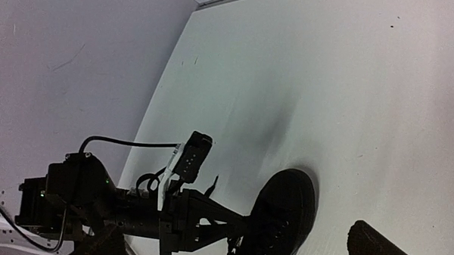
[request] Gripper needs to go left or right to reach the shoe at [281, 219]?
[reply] right
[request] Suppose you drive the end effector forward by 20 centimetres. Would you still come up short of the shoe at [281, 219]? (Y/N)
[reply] N
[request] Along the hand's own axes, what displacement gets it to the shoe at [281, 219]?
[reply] right 5.5 centimetres, down 17.4 centimetres and forward 15.0 centimetres
